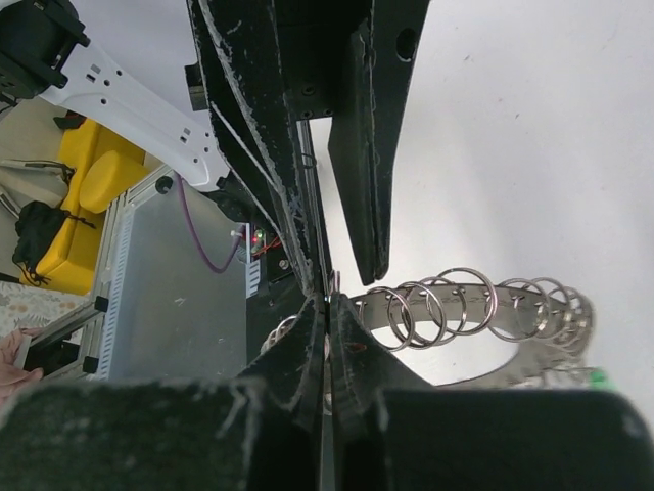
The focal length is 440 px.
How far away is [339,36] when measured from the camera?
0.145 m

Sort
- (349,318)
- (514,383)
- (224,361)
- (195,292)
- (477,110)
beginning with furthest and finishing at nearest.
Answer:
(195,292) → (224,361) → (477,110) → (514,383) → (349,318)

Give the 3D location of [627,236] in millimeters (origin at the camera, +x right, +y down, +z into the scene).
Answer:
(262, -8, 378)

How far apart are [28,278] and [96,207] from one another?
536 mm

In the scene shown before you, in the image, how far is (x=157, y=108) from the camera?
49.4 centimetres

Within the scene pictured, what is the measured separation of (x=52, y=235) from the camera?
2279 millimetres

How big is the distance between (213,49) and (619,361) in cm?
36.9

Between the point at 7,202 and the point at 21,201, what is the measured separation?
0.227ft

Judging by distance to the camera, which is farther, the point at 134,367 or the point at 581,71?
the point at 134,367

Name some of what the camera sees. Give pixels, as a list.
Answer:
- band [471,307]

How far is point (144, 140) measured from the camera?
19.70 inches

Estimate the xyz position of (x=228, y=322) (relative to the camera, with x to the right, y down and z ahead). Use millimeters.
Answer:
(-143, 112, 640)

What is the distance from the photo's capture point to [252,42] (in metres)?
0.122

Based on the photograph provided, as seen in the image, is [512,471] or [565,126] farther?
[565,126]

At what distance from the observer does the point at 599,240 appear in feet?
1.279

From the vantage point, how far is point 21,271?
2.353 m

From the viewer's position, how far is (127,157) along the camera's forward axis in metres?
2.318

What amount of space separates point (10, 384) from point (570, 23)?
112.9cm
